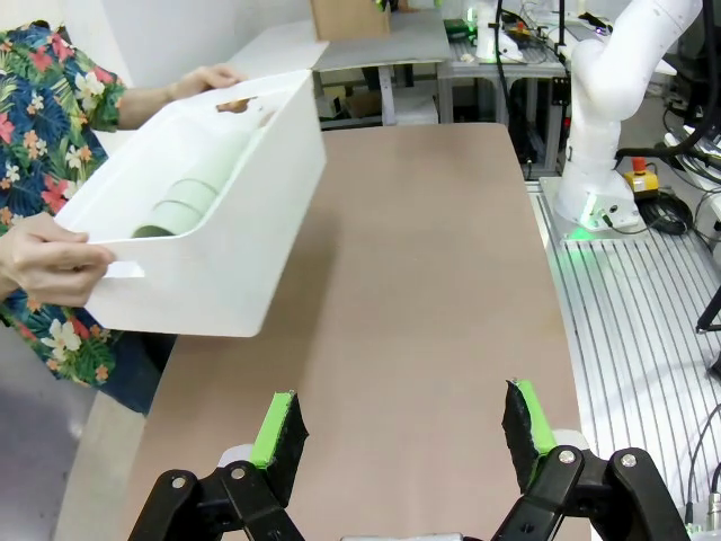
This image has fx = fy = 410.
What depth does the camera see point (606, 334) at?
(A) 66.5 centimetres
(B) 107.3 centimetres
A
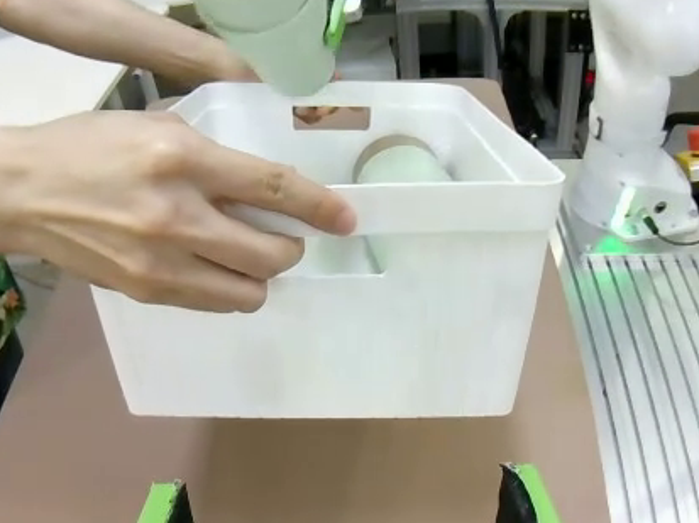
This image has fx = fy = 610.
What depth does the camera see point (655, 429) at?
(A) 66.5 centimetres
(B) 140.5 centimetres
A
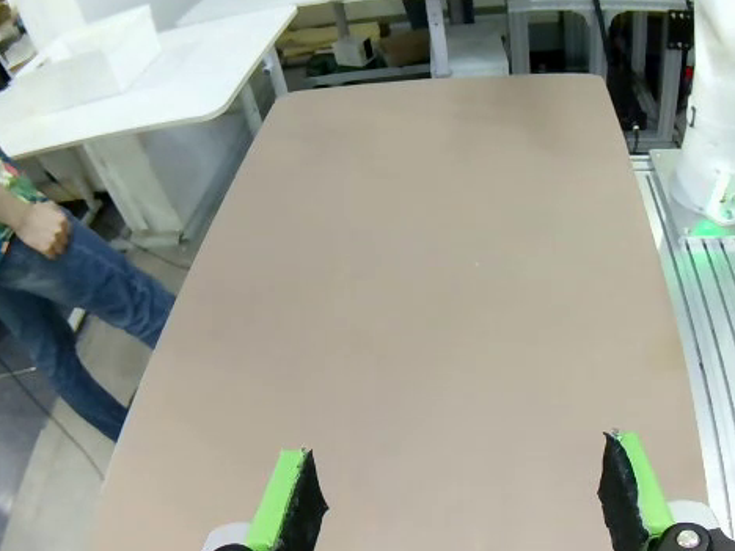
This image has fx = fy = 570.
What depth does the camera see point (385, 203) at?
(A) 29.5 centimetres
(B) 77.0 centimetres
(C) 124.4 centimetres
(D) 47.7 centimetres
B
